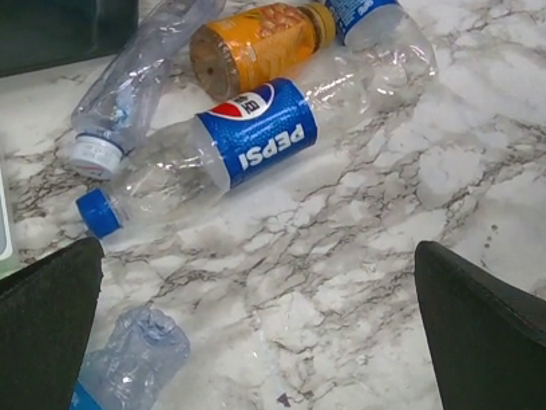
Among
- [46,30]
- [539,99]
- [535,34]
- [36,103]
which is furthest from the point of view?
[535,34]

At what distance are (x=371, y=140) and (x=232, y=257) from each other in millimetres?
159

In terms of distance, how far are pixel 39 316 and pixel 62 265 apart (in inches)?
0.60

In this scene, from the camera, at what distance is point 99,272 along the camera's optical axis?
14.9 centimetres

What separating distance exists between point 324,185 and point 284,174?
0.033 meters

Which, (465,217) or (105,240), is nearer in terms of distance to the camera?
(105,240)

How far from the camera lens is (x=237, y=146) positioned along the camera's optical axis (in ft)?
1.157

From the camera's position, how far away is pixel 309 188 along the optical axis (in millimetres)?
411

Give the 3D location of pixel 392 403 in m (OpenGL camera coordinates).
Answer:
(0.082, -0.136, -0.361)

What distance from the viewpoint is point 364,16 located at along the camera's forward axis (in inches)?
16.68

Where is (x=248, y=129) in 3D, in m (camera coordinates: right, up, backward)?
(-0.017, 0.052, -0.356)

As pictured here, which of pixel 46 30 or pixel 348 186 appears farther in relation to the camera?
pixel 348 186

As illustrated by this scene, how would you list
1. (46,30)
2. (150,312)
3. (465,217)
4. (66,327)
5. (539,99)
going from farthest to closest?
(539,99) > (465,217) > (46,30) > (150,312) > (66,327)

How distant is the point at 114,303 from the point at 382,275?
0.193 metres

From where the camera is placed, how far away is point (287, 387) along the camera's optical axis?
13.81 inches

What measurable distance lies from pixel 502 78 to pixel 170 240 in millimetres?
357

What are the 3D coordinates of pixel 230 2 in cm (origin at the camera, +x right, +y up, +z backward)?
(-3.8, 18.3, -46.7)

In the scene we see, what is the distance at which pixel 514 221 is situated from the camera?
0.440m

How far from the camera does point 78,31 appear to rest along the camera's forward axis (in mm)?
364

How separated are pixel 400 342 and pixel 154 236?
0.627ft

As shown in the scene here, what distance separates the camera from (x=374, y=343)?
0.375 meters

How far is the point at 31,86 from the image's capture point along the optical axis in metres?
0.395

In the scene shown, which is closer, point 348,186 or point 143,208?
point 143,208
